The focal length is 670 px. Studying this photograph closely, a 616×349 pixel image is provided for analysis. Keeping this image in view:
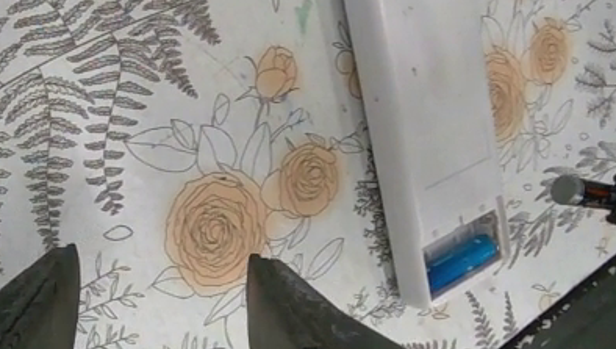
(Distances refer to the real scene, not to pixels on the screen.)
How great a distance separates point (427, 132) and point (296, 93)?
5.1 cm

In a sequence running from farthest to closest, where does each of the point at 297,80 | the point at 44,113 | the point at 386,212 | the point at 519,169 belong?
1. the point at 519,169
2. the point at 386,212
3. the point at 297,80
4. the point at 44,113

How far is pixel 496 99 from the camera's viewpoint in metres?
0.309

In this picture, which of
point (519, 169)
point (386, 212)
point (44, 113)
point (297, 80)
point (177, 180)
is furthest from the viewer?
point (519, 169)

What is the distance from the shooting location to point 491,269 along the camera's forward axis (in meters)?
0.290

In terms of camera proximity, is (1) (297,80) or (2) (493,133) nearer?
(1) (297,80)

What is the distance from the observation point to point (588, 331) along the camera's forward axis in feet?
1.199

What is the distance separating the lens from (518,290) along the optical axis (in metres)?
0.328

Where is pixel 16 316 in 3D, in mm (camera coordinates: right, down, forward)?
(-43, 21, 94)

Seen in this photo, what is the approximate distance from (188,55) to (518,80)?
0.545 feet

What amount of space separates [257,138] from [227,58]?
29 millimetres

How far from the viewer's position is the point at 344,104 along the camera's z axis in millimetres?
254

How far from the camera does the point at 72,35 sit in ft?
0.607

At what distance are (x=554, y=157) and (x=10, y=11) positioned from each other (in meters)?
0.256

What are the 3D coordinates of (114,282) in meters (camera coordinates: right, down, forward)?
(-0.059, 0.033, 0.199)

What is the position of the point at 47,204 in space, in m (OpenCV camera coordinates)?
(-0.075, 0.008, 0.183)

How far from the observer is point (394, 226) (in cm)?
26.2

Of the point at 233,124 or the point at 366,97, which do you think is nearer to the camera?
the point at 233,124

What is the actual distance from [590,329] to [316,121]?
0.205 metres

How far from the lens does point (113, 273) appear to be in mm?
198

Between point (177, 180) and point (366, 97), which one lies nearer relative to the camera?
point (177, 180)

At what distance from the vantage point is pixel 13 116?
0.176 meters
